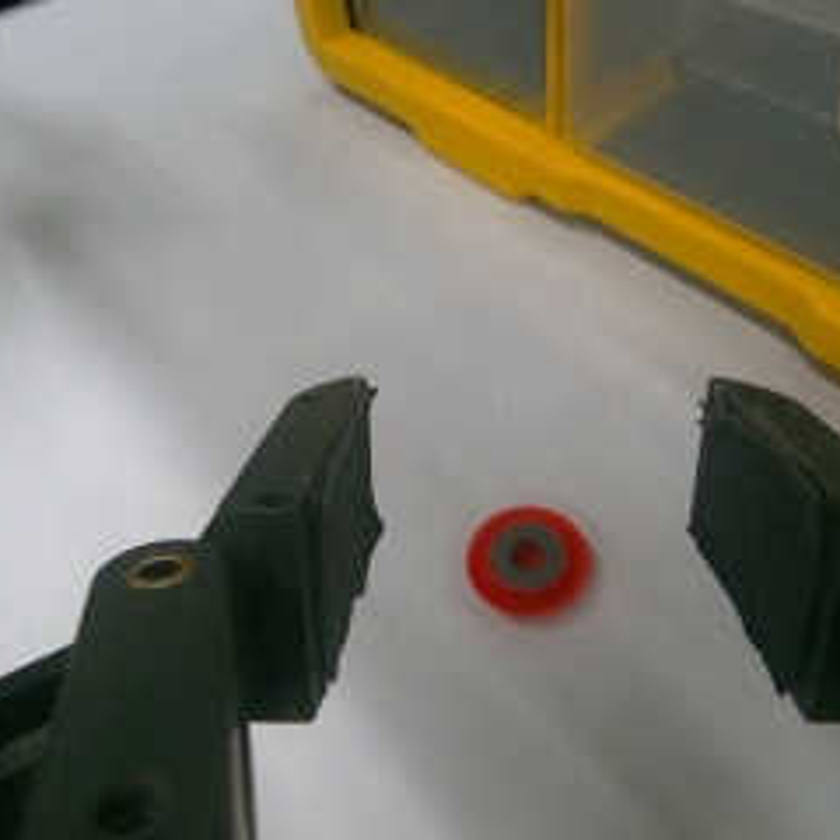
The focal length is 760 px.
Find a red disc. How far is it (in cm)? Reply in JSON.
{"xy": [530, 565], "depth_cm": 18.2}
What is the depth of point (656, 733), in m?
0.163
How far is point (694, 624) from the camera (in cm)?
17.7
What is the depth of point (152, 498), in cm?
20.8
